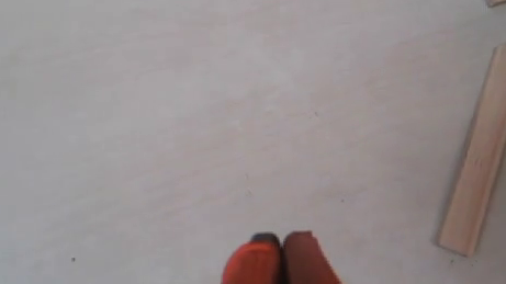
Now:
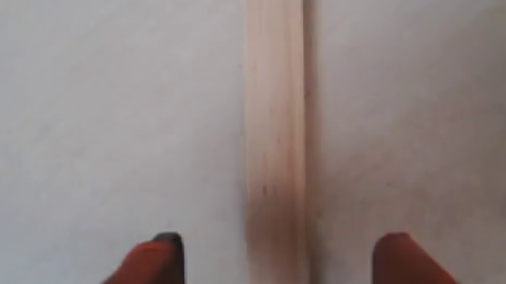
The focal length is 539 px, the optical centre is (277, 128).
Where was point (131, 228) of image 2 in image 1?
[400, 149]
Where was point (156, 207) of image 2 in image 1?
[415, 144]
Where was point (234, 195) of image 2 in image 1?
[457, 155]
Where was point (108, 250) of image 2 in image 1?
[385, 155]
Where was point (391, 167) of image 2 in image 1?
out of view
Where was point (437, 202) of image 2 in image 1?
out of view
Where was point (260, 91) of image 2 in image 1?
[489, 107]
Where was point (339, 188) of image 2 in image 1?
out of view
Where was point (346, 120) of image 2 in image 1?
out of view
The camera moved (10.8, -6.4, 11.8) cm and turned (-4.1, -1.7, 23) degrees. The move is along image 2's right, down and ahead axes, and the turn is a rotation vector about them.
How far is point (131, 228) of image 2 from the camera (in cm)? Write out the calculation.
Same point in image 1: (400, 149)
Lens distortion: small
Corrected for the turn = (400, 149) rotated by (4.1, 1.7, -23) degrees = (408, 58)
Disparity in x = 408 - 131 = 277 px
Pixels from centre = 408 - 277 = 131 px
Depth = (focal length * move right - pixels from centre * move ahead) / disparity = (539 * 10.8 - 131 * 11.8) / 277 = (5821.2 - 1545.8) / 277 = 4275.4 / 277 = 15.4 cm
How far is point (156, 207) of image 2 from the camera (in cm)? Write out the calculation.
Same point in image 1: (415, 144)
Lens distortion: small
Corrected for the turn = (415, 144) rotated by (4.1, 1.7, -23) degrees = (420, 47)
Disparity in x = 420 - 156 = 264 px
Pixels from centre = 420 - 277 = 143 px
Depth = (focal length * move right - pixels from centre * move ahead) / disparity = (539 * 10.8 - 143 * 11.8) / 264 = (5821.2 - 1687.4) / 264 = 4133.8 / 264 = 15.7 cm
